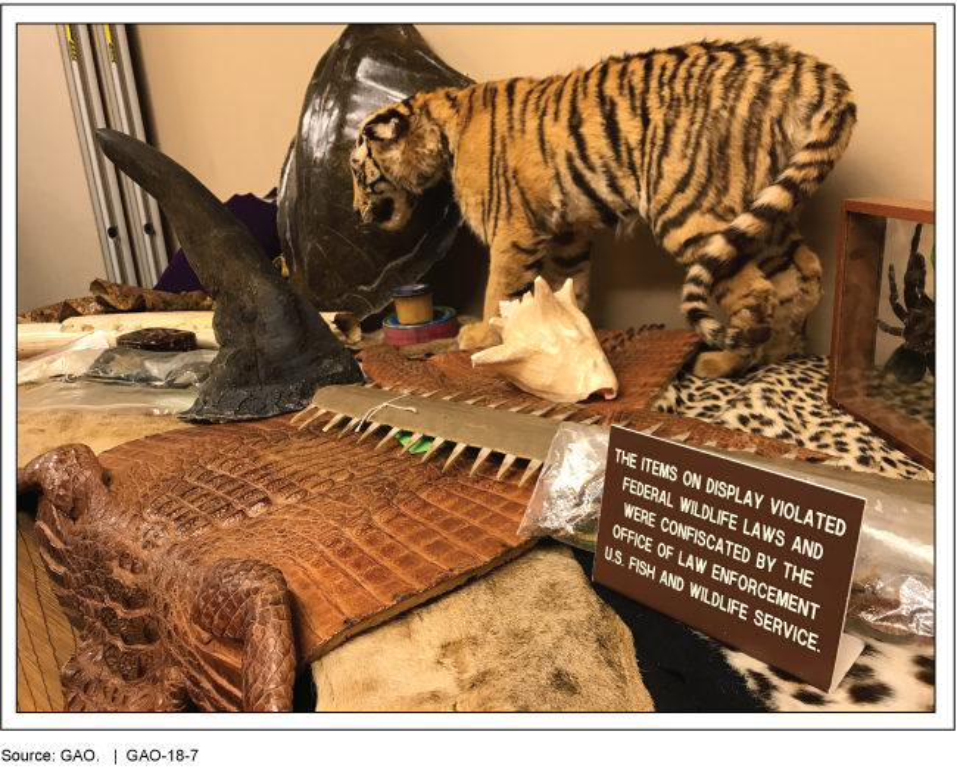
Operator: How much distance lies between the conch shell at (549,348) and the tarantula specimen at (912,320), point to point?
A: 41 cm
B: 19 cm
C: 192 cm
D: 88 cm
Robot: A
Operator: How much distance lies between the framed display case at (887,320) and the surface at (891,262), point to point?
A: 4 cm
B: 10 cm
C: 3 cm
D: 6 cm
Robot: D
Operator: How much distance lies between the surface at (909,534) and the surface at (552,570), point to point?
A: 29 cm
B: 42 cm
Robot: A
